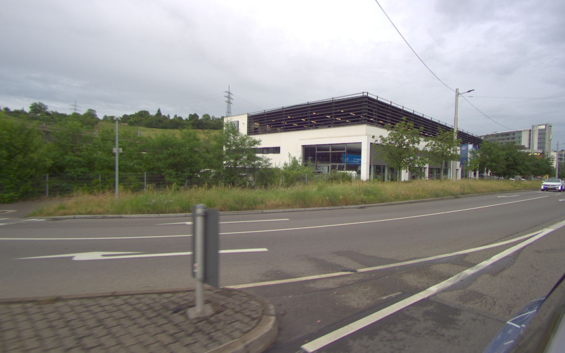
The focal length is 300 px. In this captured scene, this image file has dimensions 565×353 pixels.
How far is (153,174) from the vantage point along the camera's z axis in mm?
20846

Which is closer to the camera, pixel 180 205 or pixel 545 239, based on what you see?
pixel 545 239

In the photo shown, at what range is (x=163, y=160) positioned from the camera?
18.9 m

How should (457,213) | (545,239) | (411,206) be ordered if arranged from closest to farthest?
(545,239) → (457,213) → (411,206)

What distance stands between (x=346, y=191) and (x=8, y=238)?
45.5 feet

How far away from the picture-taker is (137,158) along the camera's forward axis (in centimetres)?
1886

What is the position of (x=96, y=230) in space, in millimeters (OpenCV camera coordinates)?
(-5384, 1491, 8538)

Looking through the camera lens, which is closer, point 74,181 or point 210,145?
point 74,181

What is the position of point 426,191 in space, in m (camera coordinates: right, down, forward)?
(10.03, 1.01, 20.98)

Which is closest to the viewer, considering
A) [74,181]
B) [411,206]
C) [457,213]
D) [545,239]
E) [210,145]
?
[545,239]

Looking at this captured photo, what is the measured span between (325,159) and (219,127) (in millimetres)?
44422

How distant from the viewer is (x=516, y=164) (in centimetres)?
5074

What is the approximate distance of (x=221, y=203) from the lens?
1360 centimetres

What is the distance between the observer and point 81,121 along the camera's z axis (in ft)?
63.0

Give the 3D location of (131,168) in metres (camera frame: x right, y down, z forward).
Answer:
(-10.43, -0.55, 20.40)

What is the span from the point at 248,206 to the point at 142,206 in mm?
4485

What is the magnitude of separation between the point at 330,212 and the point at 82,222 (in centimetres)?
950

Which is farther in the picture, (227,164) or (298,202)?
(227,164)

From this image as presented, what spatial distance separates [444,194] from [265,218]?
15.9m

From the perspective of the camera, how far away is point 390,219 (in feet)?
35.9

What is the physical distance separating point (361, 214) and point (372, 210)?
1846 millimetres

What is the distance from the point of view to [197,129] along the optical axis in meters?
19.8

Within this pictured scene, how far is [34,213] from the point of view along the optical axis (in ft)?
39.3
